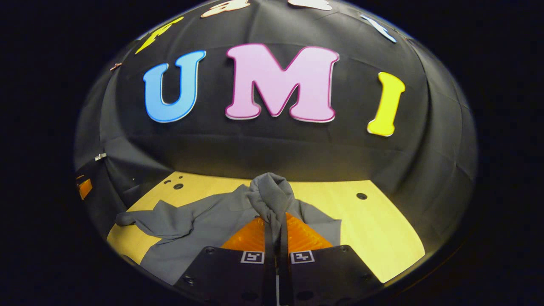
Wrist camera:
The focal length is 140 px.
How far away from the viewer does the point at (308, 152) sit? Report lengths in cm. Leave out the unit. 50
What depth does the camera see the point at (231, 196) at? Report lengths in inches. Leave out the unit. 19
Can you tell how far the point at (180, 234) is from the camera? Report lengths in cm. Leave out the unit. 26
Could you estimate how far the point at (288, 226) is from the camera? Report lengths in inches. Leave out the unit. 4
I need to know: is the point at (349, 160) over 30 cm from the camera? yes
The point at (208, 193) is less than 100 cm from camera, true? yes
